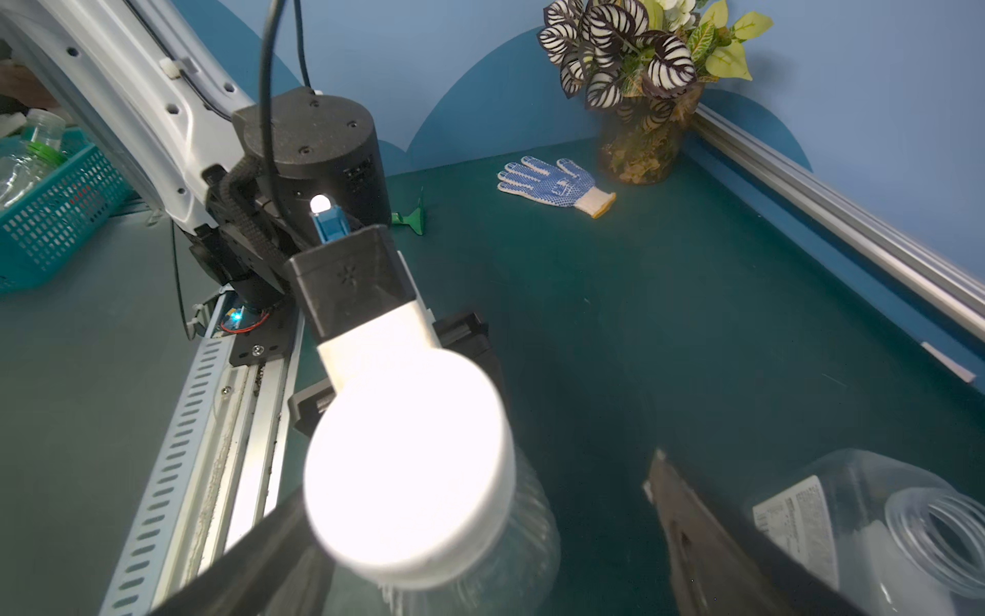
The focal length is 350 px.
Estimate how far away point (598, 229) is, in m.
0.574
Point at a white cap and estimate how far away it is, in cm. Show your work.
Pixel: (412, 463)
Edges: (306, 503), (512, 444)
Span in the image = √((512 - 306)² + (503 - 444)²) = 214 px
Real span ≈ 3.5 cm
Distance from the camera = focal length × real span / span in the image = 350 × 3.5 / 214 = 5.7 cm
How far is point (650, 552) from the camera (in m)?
0.293
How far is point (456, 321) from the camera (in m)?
0.183
